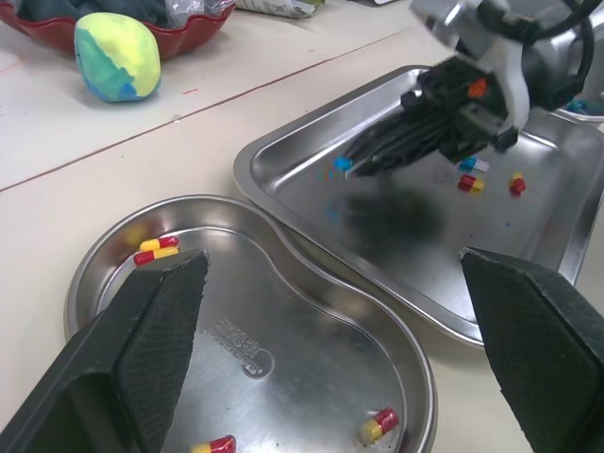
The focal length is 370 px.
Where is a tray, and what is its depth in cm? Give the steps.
Position in the image: (399, 228)
Edges: (257, 140), (583, 252)
Apparent size = √((583 − 257)² + (252 − 140)²) = 345 px
Actual size ≈ 21.6 cm
Depth = focal length × actual size ÷ apparent size = 370 × 21.6 ÷ 345 = 23.2 cm
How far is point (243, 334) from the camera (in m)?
0.179
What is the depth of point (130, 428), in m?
0.061
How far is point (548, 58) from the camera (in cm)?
21.9
